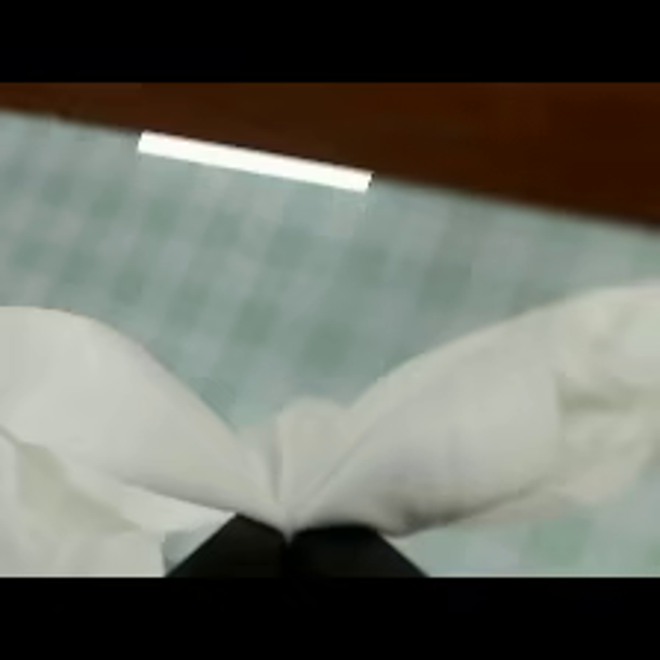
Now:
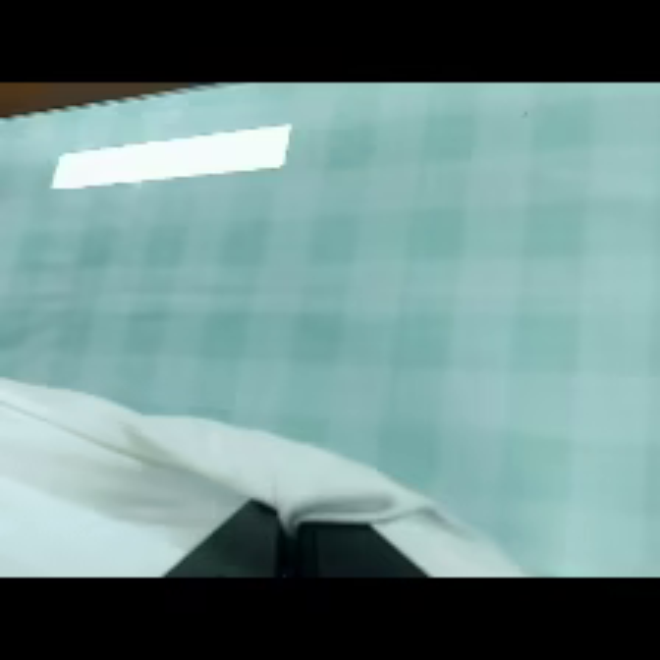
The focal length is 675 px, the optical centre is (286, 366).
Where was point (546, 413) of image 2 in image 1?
out of view
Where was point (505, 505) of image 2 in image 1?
out of view
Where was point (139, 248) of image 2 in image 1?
[327, 312]
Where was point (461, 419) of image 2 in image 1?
out of view
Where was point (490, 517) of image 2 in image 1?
out of view
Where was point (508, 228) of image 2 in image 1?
out of view
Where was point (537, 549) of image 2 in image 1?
out of view
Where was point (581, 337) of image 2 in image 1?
out of view
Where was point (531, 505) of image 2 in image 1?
out of view
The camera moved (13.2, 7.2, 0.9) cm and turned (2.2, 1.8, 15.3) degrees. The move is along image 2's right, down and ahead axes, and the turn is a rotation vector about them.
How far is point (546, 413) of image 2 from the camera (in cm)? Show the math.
Same point in image 1: out of view, so can't triangulate
Estimated depth ≈ 40.1 cm
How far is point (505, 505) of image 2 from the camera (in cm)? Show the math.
Same point in image 1: out of view, so can't triangulate
Estimated depth ≈ 39.5 cm
